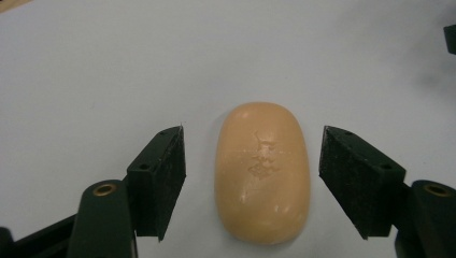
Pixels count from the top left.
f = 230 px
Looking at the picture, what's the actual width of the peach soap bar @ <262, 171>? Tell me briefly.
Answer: Looks like 5.5 cm.
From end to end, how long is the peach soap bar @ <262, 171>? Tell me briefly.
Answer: I make the peach soap bar @ <262, 171> about 8.6 cm.
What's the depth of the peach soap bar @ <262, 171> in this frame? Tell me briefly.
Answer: Roughly 13.3 cm from the viewpoint.
